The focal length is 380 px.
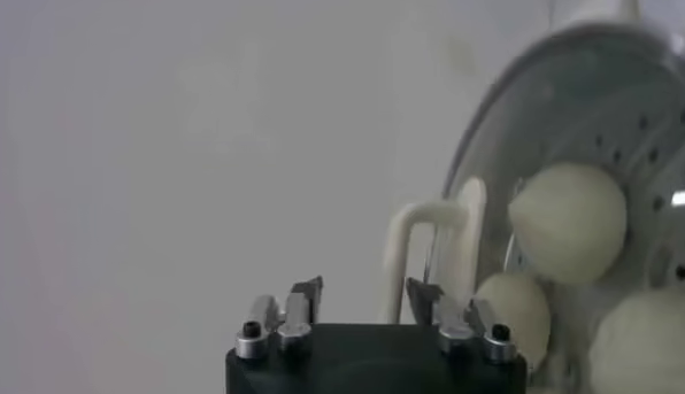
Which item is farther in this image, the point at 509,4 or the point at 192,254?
the point at 509,4

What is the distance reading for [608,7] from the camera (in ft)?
1.605

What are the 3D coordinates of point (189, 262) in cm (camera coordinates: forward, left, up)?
(50.6, 20.4, -8.7)

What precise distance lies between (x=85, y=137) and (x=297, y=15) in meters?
0.329

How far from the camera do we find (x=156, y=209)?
1.655 ft

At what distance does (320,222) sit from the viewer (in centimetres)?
52.6

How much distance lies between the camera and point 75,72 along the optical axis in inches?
20.08

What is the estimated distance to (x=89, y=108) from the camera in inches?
19.96

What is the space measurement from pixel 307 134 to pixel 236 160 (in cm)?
10.4

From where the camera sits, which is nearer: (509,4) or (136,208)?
(136,208)

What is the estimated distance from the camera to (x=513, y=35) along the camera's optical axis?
56.7 cm

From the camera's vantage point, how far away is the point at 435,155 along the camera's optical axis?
53.7cm

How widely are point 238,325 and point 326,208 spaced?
0.638 ft

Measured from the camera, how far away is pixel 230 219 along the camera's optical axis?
51.9 cm

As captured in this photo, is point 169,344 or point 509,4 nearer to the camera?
point 169,344

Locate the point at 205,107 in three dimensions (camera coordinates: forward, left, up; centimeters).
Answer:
(52.0, 18.7, 12.2)

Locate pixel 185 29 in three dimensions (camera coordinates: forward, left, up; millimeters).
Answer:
(529, 218, 232)

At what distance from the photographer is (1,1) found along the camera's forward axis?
0.504 metres

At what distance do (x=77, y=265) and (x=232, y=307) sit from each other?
0.204 meters

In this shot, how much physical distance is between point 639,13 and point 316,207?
45.7 cm

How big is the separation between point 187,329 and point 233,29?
41.1cm
